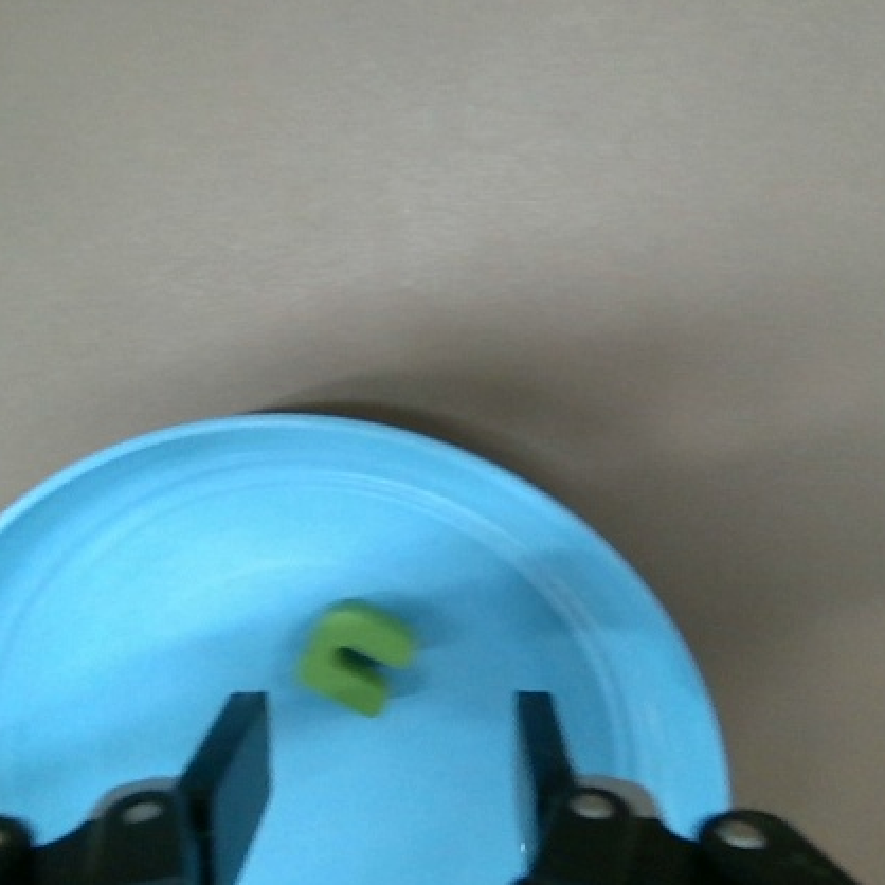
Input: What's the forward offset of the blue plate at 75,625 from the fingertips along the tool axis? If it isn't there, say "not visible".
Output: 1.4 inches
